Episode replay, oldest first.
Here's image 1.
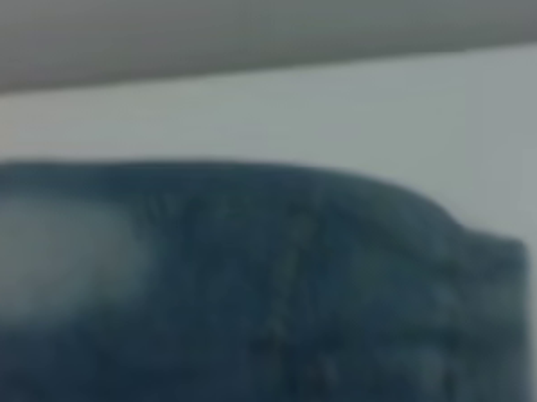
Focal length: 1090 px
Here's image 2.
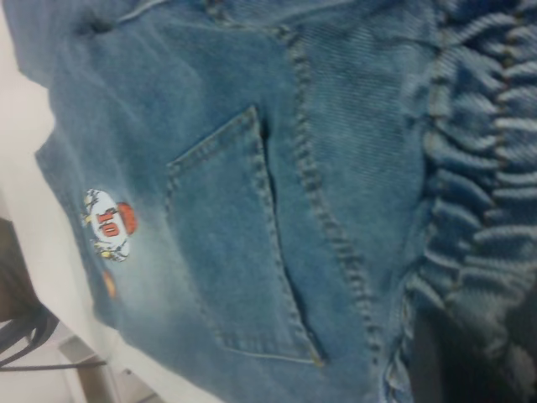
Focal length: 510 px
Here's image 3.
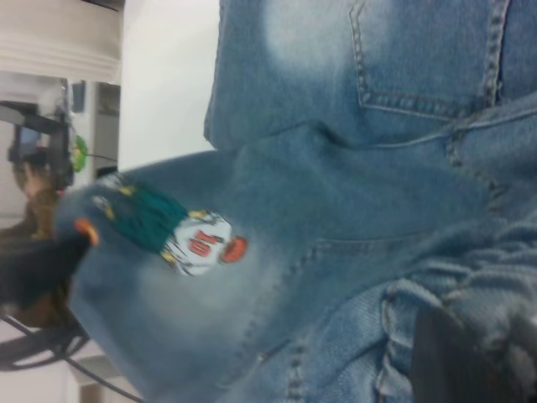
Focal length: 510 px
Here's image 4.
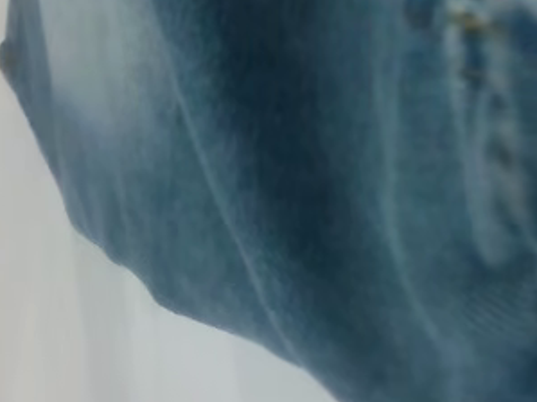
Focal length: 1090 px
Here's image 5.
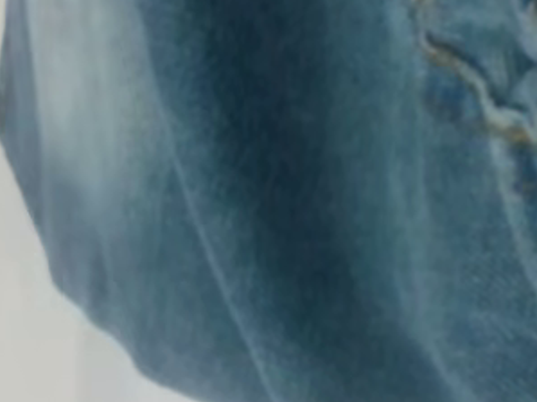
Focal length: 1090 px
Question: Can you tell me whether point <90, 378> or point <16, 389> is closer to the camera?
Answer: Point <90, 378> is nearer the lens.

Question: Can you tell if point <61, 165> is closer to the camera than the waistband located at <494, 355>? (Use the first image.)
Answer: No

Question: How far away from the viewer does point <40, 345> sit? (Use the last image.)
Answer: Estimated at 59.4 centimeters.

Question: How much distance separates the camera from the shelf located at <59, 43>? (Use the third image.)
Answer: Approximately 94.9 centimeters.

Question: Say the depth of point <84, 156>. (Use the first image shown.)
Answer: I'd estimate 78.0 centimeters.

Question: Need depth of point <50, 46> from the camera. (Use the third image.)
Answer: Depth: 94.7 centimeters.

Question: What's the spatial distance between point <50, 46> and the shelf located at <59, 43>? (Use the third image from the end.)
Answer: Roughly 1.7 centimeters in a straight line.

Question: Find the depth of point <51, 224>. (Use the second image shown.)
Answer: I'd estimate 63.6 centimeters.

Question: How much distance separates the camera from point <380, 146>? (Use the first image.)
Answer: Roughly 71.5 centimeters from the viewpoint.

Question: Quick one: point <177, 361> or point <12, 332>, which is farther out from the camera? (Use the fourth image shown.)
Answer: It would be point <12, 332>.

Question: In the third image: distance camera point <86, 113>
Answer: Somewhere near 165.6 centimeters.

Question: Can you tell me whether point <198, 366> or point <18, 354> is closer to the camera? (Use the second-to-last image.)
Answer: Point <198, 366> is nearer the lens.

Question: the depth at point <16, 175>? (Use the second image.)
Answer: Depth: 70.8 centimeters.

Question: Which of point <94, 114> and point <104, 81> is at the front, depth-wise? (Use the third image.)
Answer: Point <104, 81>, it seems.

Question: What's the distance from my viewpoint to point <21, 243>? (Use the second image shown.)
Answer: 83.2 centimeters from the camera.

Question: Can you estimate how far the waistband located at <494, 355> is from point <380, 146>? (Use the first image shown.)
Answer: That's roughly 18.6 centimeters.

